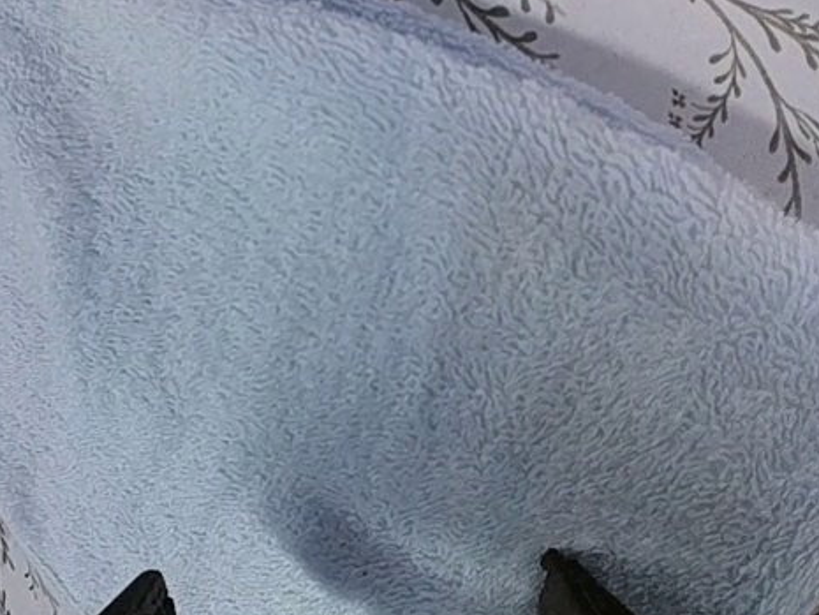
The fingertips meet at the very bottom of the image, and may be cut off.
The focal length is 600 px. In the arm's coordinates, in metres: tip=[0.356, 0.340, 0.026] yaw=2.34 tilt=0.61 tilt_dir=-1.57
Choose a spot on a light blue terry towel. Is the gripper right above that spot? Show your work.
Light blue terry towel: pixel (303, 305)
Spot straight below the gripper: (385, 572)
Offset right in the picture ≈ -0.014 m
Offset up in the picture ≈ 0.051 m
Picture right, in the arm's axes = (cos(yaw), sin(yaw)) = (cos(2.34), sin(2.34)) = (-0.696, 0.718)
Picture up, in the arm's axes = (-sin(yaw), cos(yaw)) = (-0.718, -0.696)
Move = offset right × picture right + offset up × picture up = -0.014 × (-0.696, 0.718) + 0.051 × (-0.718, -0.696) = (-0.027, -0.046) m
Target = tip + move = (0.356, 0.340) + (-0.027, -0.046) = (0.329, 0.294) m
Length of the move = √((-0.027)² + (-0.046)²) = 0.053 m
Lined up (within 0.02 m)? 0.053 ≥ 0.02, so no
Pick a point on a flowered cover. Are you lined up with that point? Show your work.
Flowered cover: pixel (733, 4)
Spot straight below the gripper: (385, 572)
Offset right in the picture ≈ 0.063 m
Offset up in the picture ≈ 0.099 m
Picture right, in the arm's axes = (cos(yaw), sin(yaw)) = (cos(2.34), sin(2.34)) = (-0.696, 0.718)
Picture up, in the arm's axes = (-sin(yaw), cos(yaw)) = (-0.718, -0.696)
Move = offset right × picture right + offset up × picture up = 0.063 × (-0.696, 0.718) + 0.099 × (-0.718, -0.696) = (-0.115, -0.024) m
Target = tip + move = (0.356, 0.340) + (-0.115, -0.024) = (0.241, 0.316) m
Length of the move = √((-0.115)² + (-0.024)²) = 0.117 m
Lined up (within 0.02 m)? 0.117 ≥ 0.02, so no
